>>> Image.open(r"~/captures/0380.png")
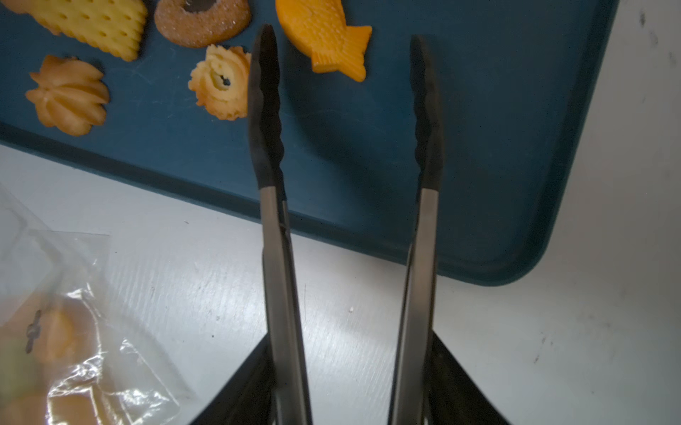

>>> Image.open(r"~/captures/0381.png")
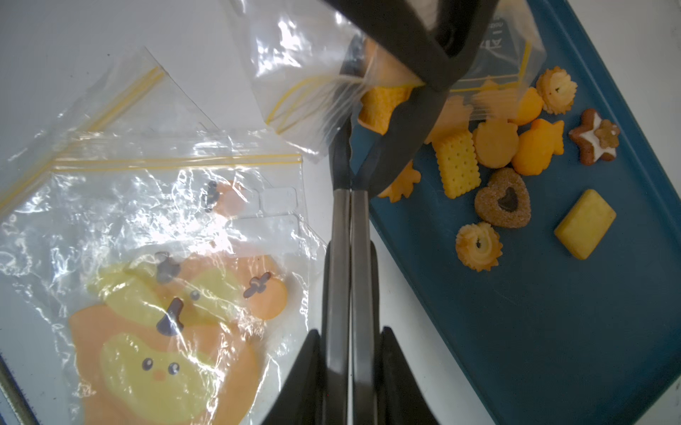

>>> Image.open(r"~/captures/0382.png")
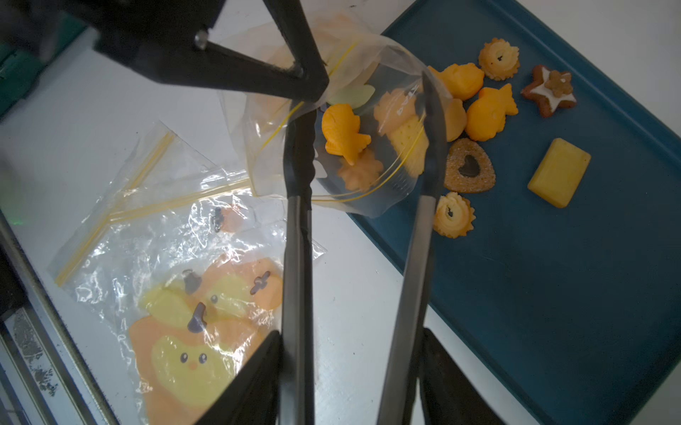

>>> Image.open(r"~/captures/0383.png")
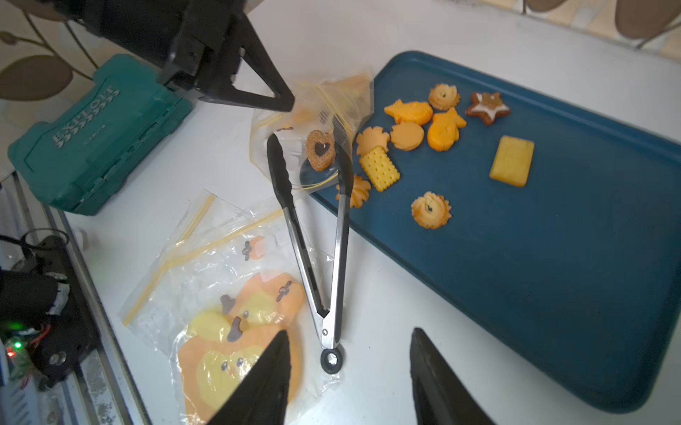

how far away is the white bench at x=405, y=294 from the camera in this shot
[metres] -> 0.255 metres
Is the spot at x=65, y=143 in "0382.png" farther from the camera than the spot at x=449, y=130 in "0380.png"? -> Yep
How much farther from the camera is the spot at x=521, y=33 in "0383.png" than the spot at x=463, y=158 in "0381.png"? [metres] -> 0.170 metres
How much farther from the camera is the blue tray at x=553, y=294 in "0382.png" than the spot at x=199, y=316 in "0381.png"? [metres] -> 0.039 metres
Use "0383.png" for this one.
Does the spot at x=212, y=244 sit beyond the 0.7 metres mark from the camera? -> Nope
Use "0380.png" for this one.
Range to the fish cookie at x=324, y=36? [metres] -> 0.136 metres
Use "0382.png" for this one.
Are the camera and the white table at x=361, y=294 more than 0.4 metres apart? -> Nope
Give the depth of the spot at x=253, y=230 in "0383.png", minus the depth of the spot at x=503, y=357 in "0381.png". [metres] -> 0.100 metres
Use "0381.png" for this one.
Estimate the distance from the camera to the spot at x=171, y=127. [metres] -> 0.190 metres
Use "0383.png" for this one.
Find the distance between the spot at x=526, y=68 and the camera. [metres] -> 0.344 metres
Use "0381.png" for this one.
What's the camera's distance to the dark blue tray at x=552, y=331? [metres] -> 0.225 metres
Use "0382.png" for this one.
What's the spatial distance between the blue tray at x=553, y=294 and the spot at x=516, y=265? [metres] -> 0.040 metres
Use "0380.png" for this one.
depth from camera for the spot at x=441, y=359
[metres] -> 0.077 metres
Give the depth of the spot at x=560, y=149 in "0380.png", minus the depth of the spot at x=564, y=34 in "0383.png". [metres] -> -0.208 metres
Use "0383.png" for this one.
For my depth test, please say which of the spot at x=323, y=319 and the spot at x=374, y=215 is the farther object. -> The spot at x=374, y=215
